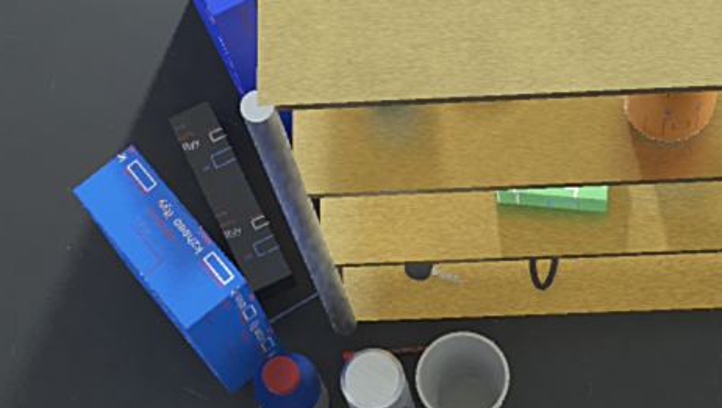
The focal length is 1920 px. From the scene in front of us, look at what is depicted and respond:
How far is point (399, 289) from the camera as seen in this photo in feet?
5.68

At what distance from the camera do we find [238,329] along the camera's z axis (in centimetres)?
160.0

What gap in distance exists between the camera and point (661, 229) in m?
1.54

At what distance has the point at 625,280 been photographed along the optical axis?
1.71 meters

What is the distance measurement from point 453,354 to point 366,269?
13.5cm

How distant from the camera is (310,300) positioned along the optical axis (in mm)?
1746

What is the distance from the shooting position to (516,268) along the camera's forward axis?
172.7 centimetres

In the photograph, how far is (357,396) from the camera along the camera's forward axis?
5.169 ft

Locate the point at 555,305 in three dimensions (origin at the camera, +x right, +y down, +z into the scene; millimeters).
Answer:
(174, 91, 1712)

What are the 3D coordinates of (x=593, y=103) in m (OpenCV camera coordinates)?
(0.170, -0.073, 1.400)

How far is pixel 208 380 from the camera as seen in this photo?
173.1 centimetres

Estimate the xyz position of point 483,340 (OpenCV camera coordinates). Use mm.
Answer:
(104, 115, 1615)

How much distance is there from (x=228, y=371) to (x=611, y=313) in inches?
13.61

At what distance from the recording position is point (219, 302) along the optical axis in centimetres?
152.2
